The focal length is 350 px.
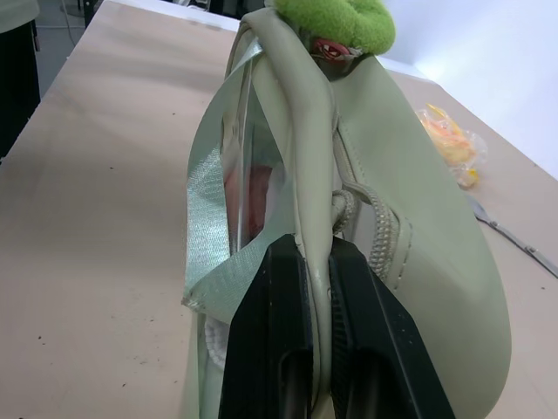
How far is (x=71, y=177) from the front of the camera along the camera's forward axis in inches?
10.41

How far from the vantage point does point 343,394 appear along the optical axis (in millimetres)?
64

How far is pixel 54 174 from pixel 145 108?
0.138 meters

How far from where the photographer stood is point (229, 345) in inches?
2.46

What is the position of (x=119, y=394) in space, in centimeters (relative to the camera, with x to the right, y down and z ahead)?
(-7.6, 9.1, 16.7)

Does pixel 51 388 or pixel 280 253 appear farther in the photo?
pixel 51 388

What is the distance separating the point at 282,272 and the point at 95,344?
157mm

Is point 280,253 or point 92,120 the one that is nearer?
point 280,253

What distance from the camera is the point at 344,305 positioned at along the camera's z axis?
6.5cm

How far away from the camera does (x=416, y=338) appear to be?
0.205 feet

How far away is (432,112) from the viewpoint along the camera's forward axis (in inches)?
20.56

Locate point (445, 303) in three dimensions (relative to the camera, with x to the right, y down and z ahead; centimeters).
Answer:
(4.2, 2.3, 8.4)

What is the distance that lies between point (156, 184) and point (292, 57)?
189 mm

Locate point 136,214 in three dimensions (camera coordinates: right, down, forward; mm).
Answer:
(-102, 4, 255)

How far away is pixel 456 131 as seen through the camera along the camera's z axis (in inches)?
19.30

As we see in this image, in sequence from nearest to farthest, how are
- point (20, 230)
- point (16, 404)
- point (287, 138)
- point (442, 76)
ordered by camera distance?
point (287, 138), point (16, 404), point (20, 230), point (442, 76)

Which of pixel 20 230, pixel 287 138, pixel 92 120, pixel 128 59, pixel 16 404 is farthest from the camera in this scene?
pixel 128 59

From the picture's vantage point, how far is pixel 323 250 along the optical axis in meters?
0.080

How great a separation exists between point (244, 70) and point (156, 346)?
0.155 meters

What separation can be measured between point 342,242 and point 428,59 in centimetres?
95.4

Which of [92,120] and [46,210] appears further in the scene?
[92,120]

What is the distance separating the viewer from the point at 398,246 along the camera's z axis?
0.086m

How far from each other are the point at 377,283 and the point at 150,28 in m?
0.636
